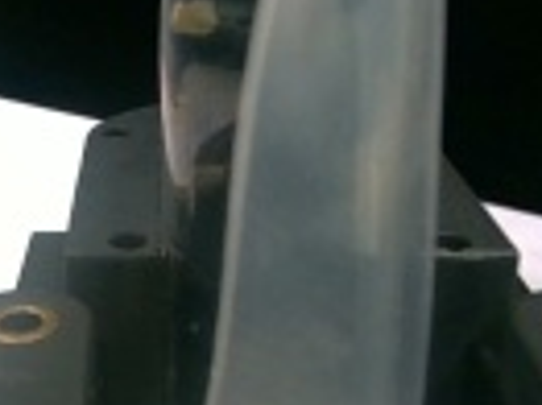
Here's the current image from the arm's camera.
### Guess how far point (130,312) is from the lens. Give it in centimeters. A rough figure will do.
About 9 cm

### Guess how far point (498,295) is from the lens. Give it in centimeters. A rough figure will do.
About 9 cm

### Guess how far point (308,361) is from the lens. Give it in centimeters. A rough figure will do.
About 7 cm

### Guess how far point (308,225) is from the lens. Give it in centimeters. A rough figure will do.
About 7 cm

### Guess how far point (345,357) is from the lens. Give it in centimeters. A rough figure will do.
About 7 cm

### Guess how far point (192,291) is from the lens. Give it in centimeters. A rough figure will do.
About 9 cm

